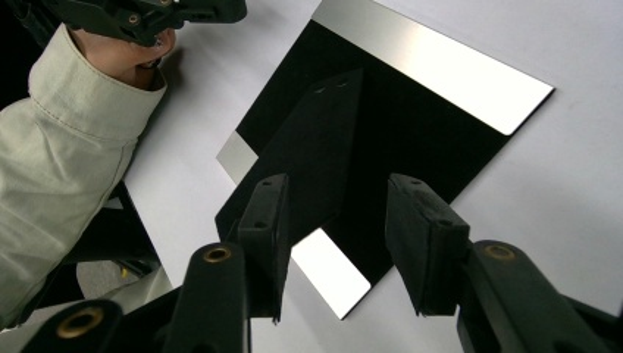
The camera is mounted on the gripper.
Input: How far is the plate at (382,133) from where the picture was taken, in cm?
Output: I'd estimate 18.9 centimeters.
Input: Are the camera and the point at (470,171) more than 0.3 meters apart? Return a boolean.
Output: False
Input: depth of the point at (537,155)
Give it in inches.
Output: The point at (537,155) sits about 5.9 inches away.
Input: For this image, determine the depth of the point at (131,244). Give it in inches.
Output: That's 18.5 inches.
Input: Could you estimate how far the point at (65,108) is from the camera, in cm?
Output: Maybe 25.2 centimeters.
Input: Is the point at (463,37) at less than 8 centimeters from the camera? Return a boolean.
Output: False
